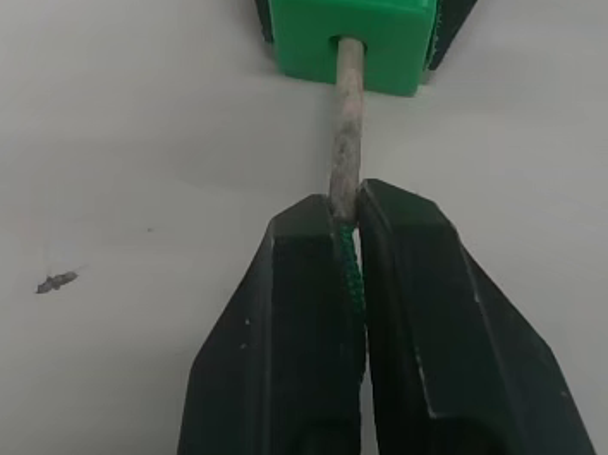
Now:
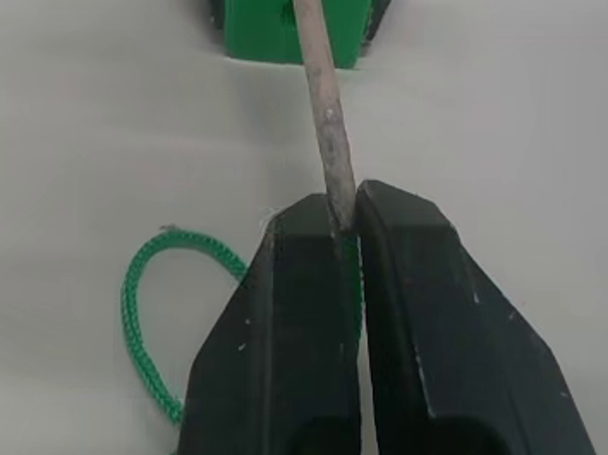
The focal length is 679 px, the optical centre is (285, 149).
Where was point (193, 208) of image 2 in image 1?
hidden
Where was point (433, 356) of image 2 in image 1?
on the gripper
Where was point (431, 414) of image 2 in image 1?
on the gripper
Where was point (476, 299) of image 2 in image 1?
on the gripper
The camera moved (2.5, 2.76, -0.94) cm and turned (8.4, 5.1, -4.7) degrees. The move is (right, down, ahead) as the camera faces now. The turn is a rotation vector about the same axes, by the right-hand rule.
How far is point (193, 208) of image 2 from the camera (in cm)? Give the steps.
In image 1: hidden, so can't triangulate
Estimated depth ~ 13.0 cm
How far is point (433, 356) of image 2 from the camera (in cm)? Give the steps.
In image 1: it moves with the camera, so can't triangulate
Estimated depth ~ 6.3 cm
